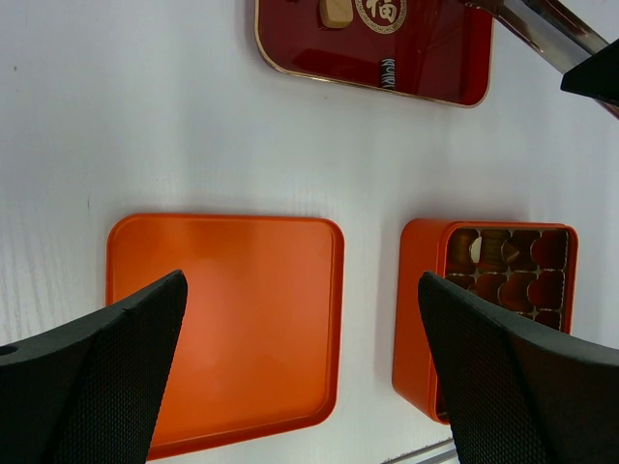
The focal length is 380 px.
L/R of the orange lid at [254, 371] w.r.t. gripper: Left
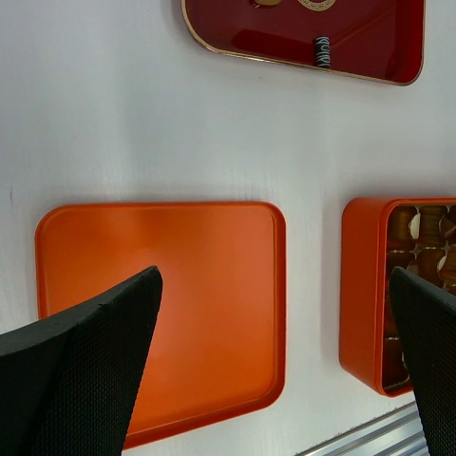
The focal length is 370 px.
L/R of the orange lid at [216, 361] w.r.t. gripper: Left
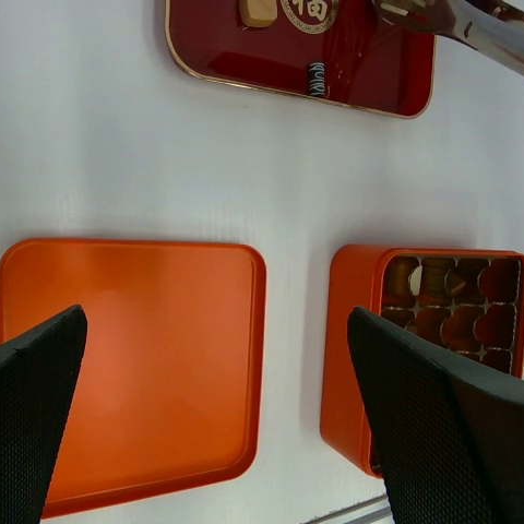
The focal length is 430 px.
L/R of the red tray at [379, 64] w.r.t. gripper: Right
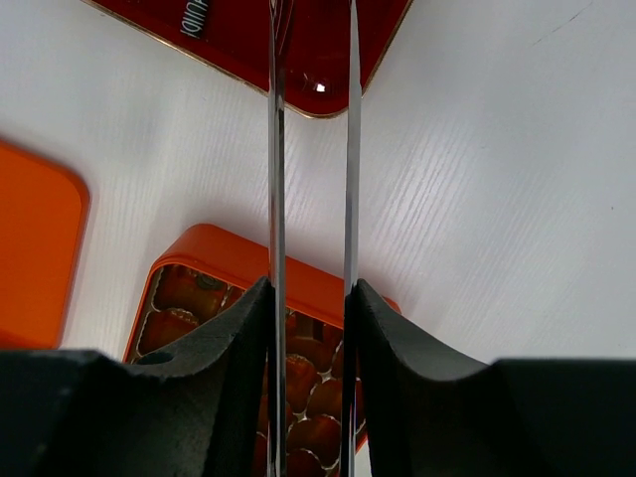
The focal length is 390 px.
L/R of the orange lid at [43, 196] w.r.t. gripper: Left
